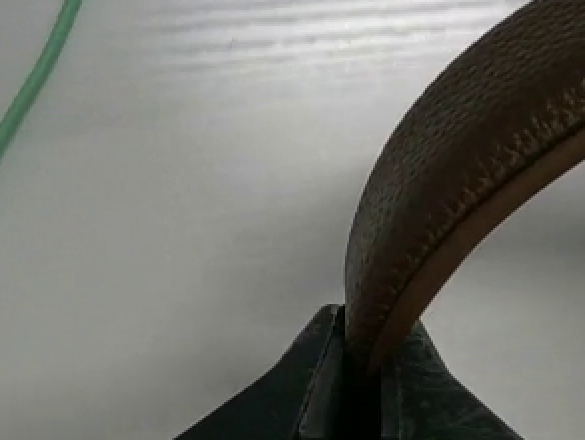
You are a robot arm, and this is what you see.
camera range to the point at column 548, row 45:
10.1cm
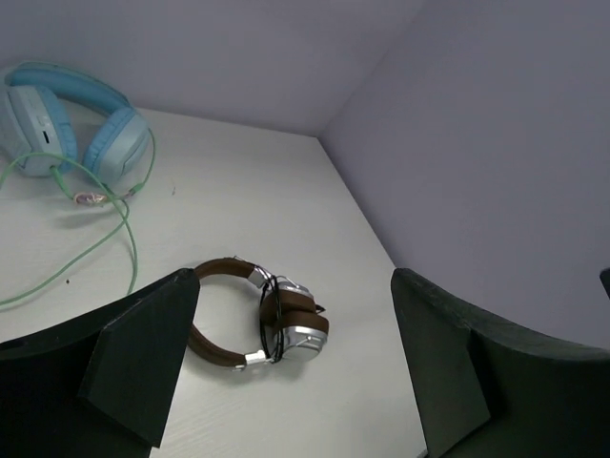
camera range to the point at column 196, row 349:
44.4cm
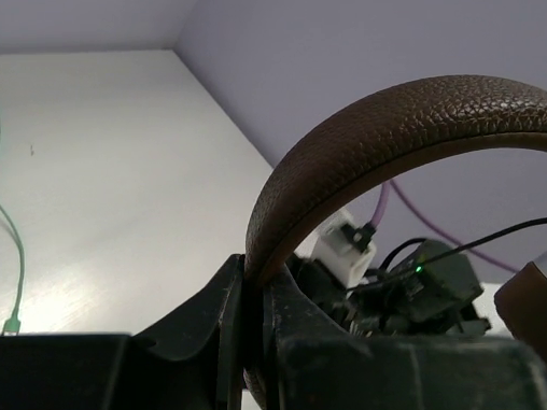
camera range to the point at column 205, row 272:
65.3cm
